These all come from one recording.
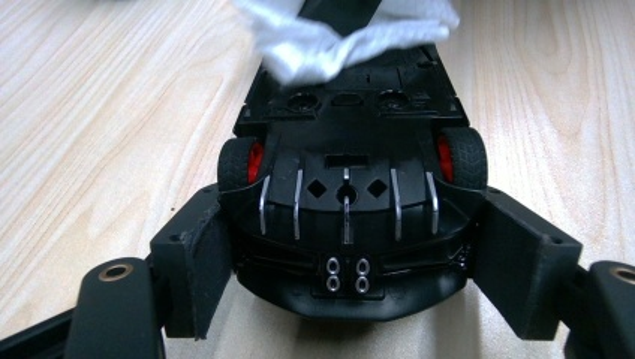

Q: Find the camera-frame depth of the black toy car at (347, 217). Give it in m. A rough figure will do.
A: About 0.07 m
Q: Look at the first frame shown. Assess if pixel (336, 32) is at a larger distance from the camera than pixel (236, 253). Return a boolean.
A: True
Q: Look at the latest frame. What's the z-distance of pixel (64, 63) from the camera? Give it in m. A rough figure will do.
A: About 0.20 m
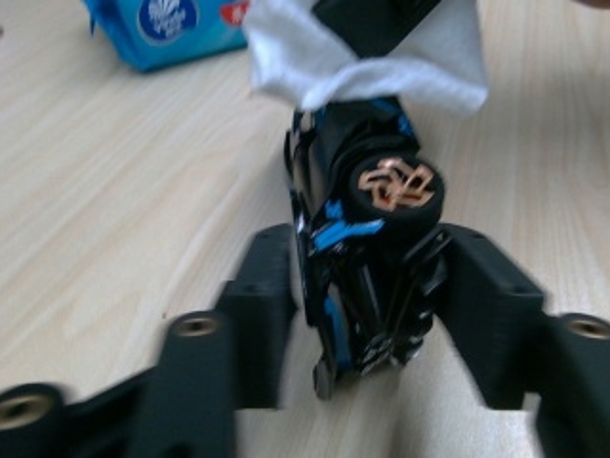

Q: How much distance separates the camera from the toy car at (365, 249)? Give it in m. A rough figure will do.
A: About 0.08 m
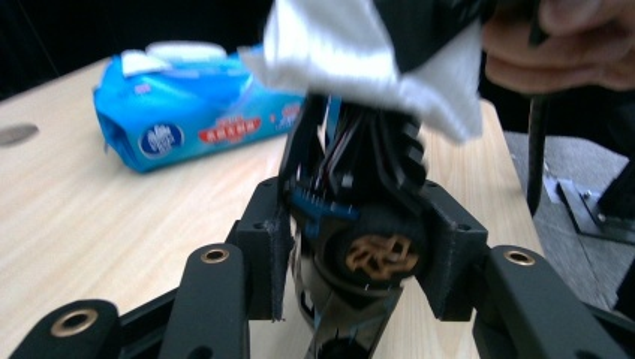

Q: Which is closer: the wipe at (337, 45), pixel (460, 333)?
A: The wipe at (337, 45)
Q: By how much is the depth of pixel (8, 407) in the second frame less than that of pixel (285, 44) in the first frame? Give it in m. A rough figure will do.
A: 0.04 m
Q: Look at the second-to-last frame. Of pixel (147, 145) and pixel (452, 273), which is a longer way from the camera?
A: Pixel (147, 145)
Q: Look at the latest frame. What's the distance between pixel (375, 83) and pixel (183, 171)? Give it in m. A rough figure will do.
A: About 0.26 m
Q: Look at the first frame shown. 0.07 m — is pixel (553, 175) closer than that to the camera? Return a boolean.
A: False
